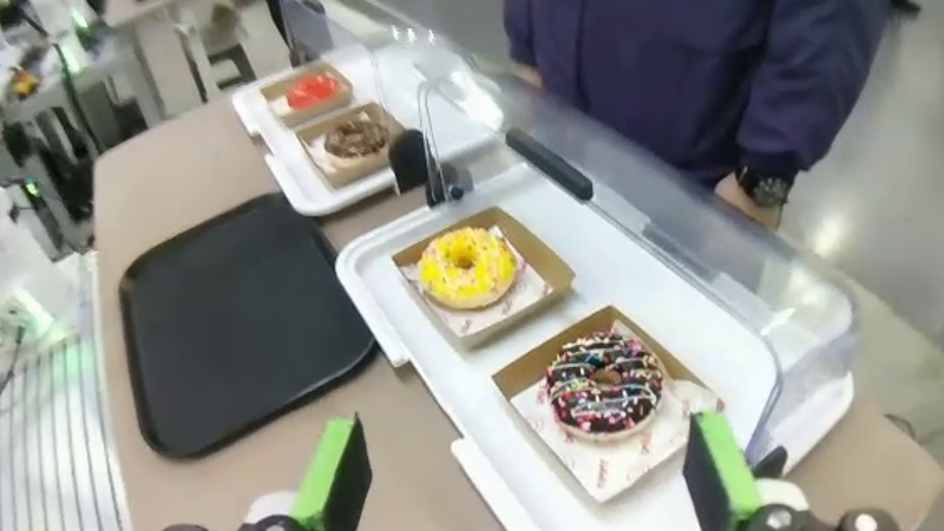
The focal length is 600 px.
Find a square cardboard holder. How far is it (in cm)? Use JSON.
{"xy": [608, 469], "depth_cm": 43.3}
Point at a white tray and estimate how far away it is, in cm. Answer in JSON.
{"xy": [648, 530], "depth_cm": 39.3}
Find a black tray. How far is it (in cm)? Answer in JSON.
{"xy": [243, 327], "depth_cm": 58.9}
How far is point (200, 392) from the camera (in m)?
0.53
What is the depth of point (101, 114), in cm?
213.4
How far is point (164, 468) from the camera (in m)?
0.46
